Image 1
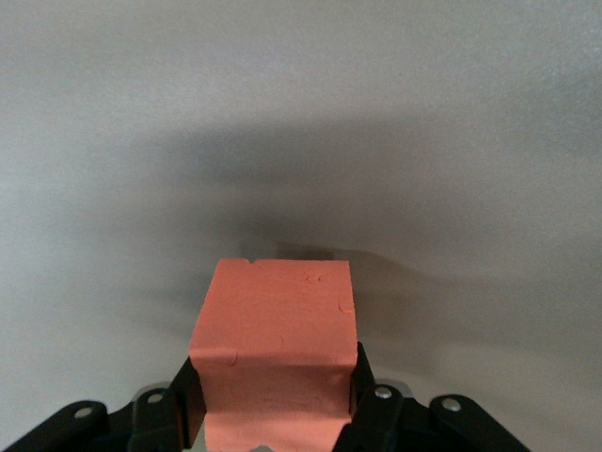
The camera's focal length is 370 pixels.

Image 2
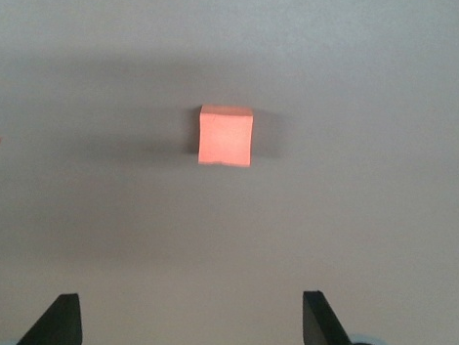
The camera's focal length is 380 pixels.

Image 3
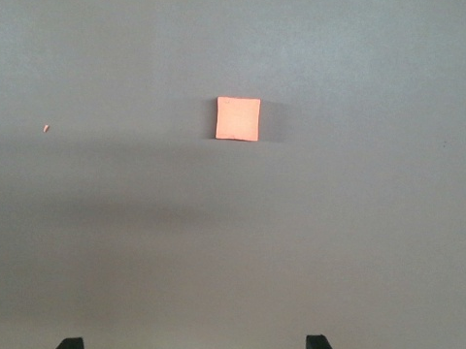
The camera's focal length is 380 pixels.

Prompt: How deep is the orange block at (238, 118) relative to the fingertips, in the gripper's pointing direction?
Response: About 40.1 cm

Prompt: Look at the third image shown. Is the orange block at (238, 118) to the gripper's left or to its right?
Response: Right

